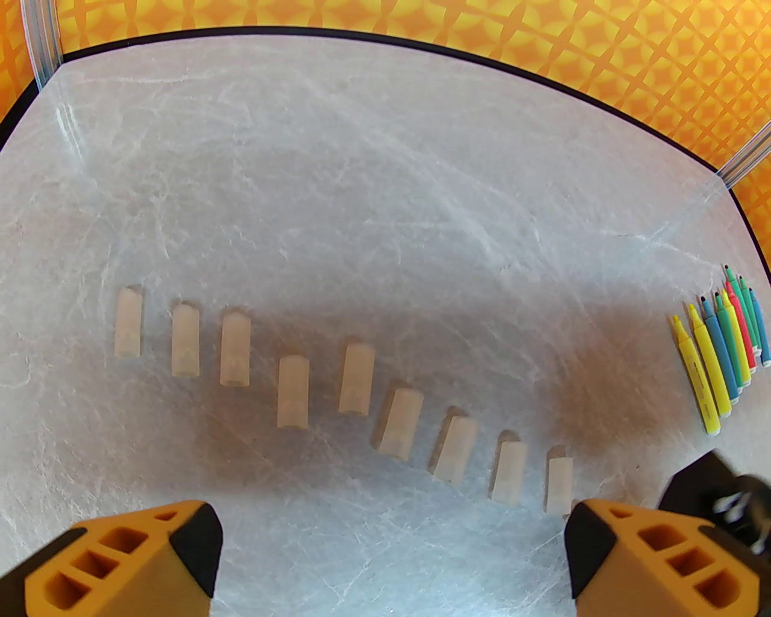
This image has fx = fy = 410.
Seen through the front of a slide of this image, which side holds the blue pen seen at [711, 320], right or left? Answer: right
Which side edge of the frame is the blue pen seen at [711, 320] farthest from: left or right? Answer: left
